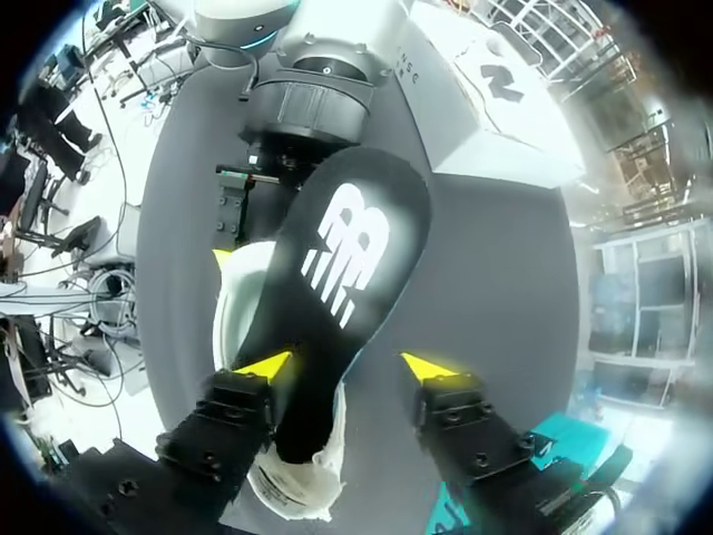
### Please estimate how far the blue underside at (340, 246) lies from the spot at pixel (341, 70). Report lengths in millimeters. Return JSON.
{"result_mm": 131}

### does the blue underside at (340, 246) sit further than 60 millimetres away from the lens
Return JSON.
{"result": true}

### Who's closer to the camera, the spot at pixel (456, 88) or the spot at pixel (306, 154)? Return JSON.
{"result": "spot at pixel (306, 154)"}

